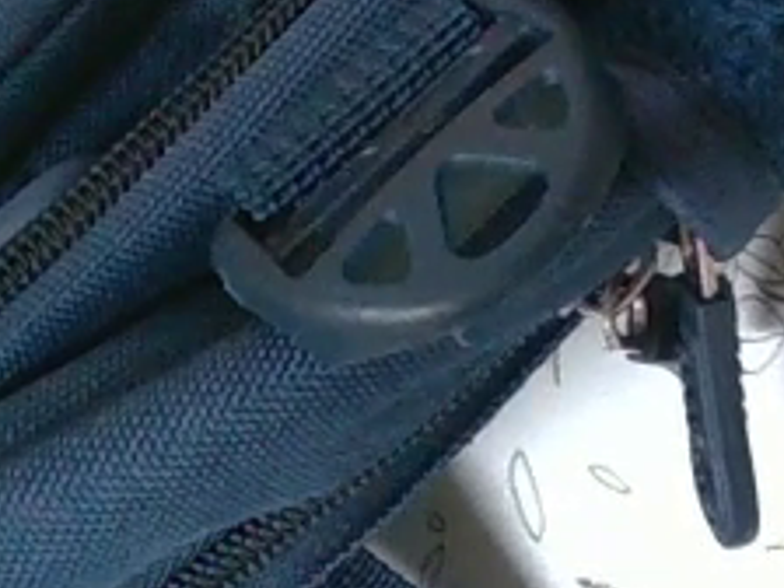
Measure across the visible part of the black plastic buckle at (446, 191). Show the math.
Actual span ≈ 3.2 cm
Edge pixels: (291, 334), (593, 57)
Apparent span = √((593 − 291)² + (334 − 57)²) = 410 px
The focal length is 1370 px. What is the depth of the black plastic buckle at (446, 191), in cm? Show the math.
Depth = focal length × actual span / apparent span = 1370 × 3.2 / 410 = 10.7 cm
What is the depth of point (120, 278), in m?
0.122
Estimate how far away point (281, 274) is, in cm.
10.9
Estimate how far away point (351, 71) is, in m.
0.117
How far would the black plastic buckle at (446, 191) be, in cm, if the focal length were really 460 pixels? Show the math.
Depth = focal length × actual span / apparent span = 460 × 3.2 / 410 = 3.6 cm
